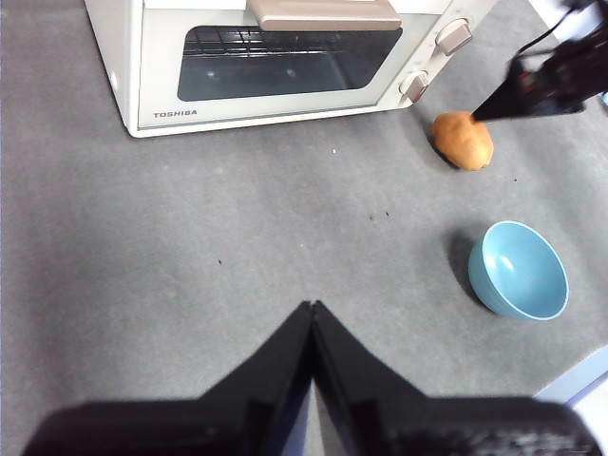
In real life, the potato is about 9.2 cm long.
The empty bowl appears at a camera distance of 54.2 cm.
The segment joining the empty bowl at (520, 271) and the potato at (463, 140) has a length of 18.2 cm.
